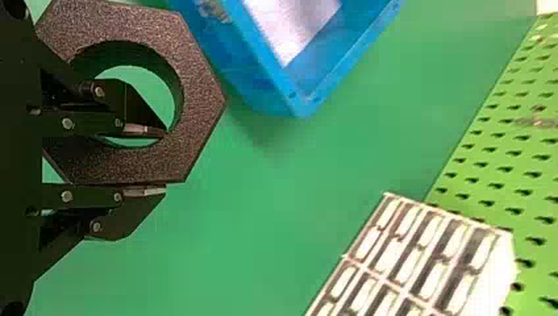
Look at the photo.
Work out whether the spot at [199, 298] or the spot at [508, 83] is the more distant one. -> the spot at [508, 83]
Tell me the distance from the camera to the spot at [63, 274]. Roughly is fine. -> 30 centimeters
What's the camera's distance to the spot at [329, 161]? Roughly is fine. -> 49 centimeters
